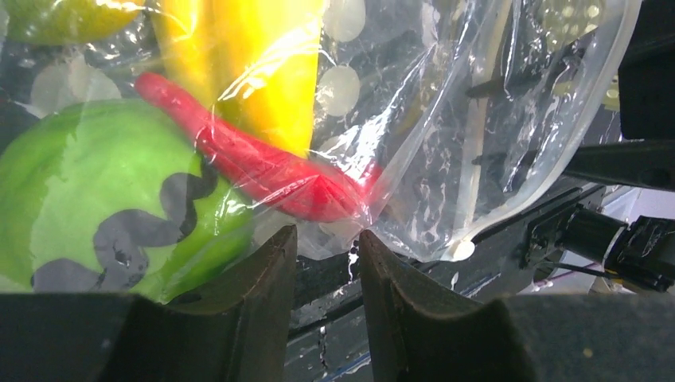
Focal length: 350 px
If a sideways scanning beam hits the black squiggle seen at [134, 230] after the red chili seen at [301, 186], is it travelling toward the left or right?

Left.

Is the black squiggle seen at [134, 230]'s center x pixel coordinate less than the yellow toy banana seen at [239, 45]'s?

Yes.

